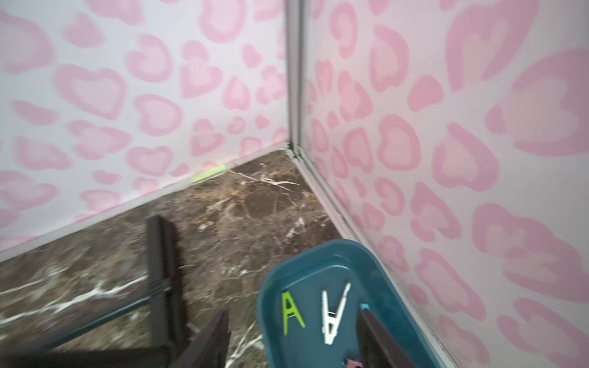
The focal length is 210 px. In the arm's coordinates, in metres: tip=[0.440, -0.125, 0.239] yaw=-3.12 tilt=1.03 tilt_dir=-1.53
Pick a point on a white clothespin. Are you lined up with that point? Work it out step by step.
White clothespin: at (330, 321)
Spot straight below the gripper: (297, 317)
Gap right in the image ≈ 0.045 m
Gap up in the image ≈ -0.004 m
Image right, in the arm's axes = (cos(yaw), sin(yaw)) = (cos(-3.12), sin(-3.12)) = (-1.000, -0.022)
Image up, in the arm's axes = (-sin(yaw), cos(yaw)) = (0.022, -1.000)
Move = gap right × image right + gap up × image up = 0.045 × (-1.000, -0.022) + (-0.004) × (0.022, -1.000) = (-0.045, 0.003) m
Goal = tip + move = (0.440, -0.125) + (-0.045, 0.003) = (0.395, -0.122) m
Distance to move = √((-0.045)² + 0.003²) = 0.045 m
Lined up (within 0.02 m)? 0.045 ≥ 0.02, so no
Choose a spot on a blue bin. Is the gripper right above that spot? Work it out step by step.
Blue bin: at (338, 262)
Spot straight below the gripper: (297, 317)
Gap right in the image ≈ 0.064 m
Gap up in the image ≈ 0.069 m
Image right, in the arm's axes = (cos(yaw), sin(yaw)) = (cos(-3.12), sin(-3.12)) = (-1.000, -0.022)
Image up, in the arm's axes = (-sin(yaw), cos(yaw)) = (0.022, -1.000)
Move = gap right × image right + gap up × image up = 0.064 × (-1.000, -0.022) + 0.069 × (0.022, -1.000) = (-0.062, -0.070) m
Goal = tip + move = (0.440, -0.125) + (-0.062, -0.070) = (0.378, -0.195) m
Distance to move = √((-0.062)² + (-0.070)²) = 0.094 m
Lined up (within 0.02 m)? 0.094 ≥ 0.02, so no
